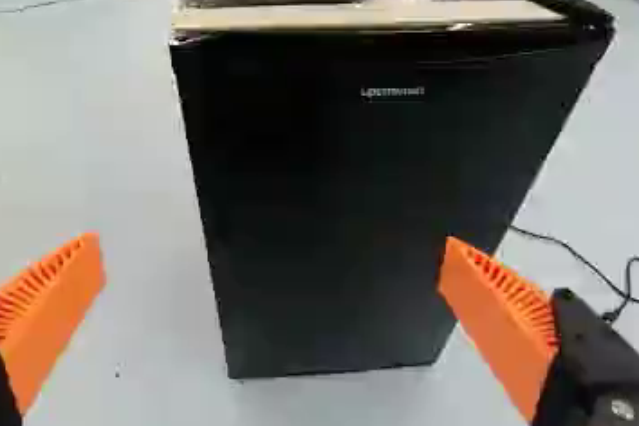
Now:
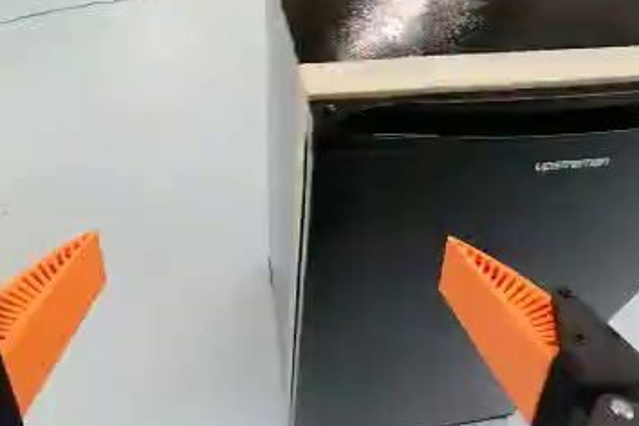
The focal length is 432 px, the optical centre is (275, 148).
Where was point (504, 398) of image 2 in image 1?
[418, 340]
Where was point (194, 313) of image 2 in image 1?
[156, 266]
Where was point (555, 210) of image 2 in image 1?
[394, 136]
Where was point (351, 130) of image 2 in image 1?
[202, 55]
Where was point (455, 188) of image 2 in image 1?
[300, 111]
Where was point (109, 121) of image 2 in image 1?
[99, 101]
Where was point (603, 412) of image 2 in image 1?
on the gripper
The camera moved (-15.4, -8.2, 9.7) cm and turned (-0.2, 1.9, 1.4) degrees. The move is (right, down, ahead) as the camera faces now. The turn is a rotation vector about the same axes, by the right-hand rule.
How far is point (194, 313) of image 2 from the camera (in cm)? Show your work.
In image 1: (156, 266)
Lens distortion: small
Without the rotation = (156, 266) rotated by (0.2, -1.9, -1.4) degrees = (144, 269)
Parallax in x = 144 - 194 = -50 px
Pixels from centre = 144 - 275 = -131 px
Depth = (focal length * move right - pixels from centre * move ahead) / parallax = (432 * (-15.4) - (-131) * 9.7) / (-50) = (-6652.8 - (-1270.7)) / (-50) = -5382.1 / (-50) = 107.6 cm
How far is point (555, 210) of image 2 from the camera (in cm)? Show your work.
In image 1: (394, 136)
Lens distortion: small
Without the rotation = (394, 136) rotated by (0.2, -1.9, -1.4) degrees = (378, 132)
Parallax in x = 378 - 555 = -177 px
Pixels from centre = 378 - 275 = 103 px
Depth = (focal length * move right - pixels from centre * move ahead) / parallax = (432 * (-15.4) - 103 * 9.7) / (-177) = (-6652.8 - 999.1) / (-177) = -7651.9 / (-177) = 43.2 cm
